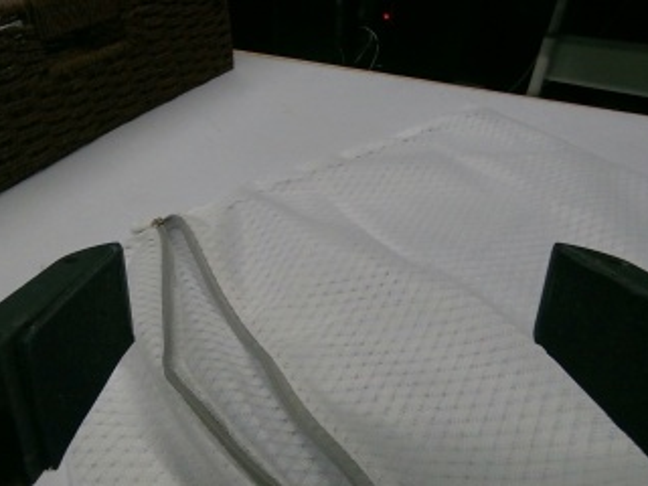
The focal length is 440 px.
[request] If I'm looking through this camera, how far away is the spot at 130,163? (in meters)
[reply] 0.356 m
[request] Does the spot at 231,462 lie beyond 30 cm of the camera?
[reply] no
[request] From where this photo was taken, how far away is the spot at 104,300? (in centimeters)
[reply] 7.9 cm
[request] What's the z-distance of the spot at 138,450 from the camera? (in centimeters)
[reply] 17.5 cm
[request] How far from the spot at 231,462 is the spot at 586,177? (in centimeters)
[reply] 29.2 cm
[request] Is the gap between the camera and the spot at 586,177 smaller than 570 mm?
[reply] yes
